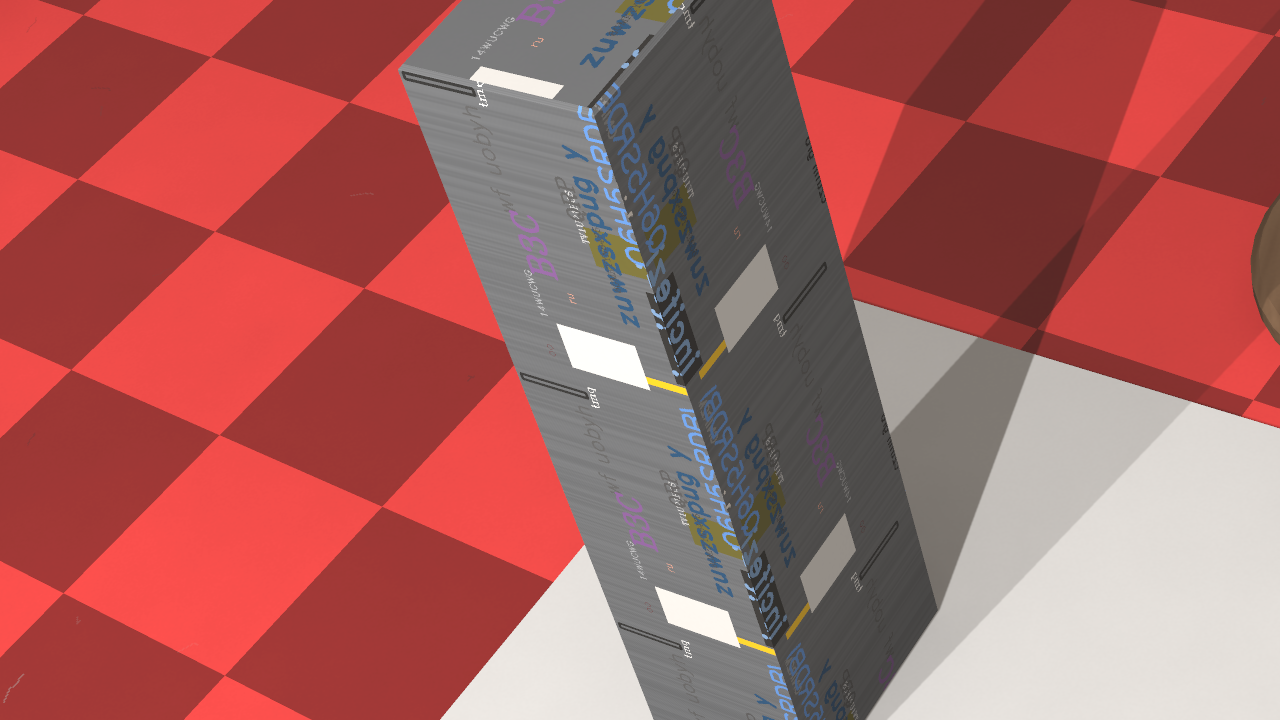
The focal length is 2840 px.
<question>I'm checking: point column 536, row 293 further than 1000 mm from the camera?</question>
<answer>no</answer>
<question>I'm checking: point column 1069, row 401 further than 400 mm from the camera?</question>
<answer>yes</answer>
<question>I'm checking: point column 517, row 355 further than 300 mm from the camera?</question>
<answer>yes</answer>
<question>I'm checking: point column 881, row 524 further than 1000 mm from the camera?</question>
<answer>no</answer>
